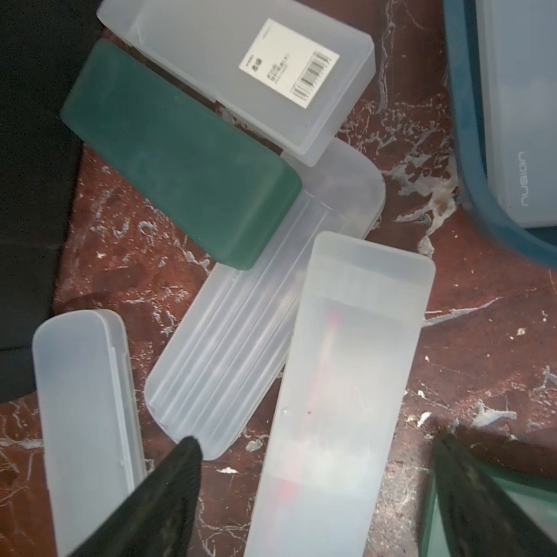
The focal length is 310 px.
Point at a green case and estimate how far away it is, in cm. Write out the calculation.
Pixel: (212, 178)
Edge pixels: (145, 196), (205, 108)
Apparent size = √((205 − 145)² + (196 − 108)²) = 107 px
Physical size ≈ 6.7 cm
Distance = focal length × physical size ÷ apparent size = 310 × 6.7 ÷ 107 = 19.4 cm
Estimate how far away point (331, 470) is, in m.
0.190
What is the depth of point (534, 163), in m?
0.168
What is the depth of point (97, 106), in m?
0.232
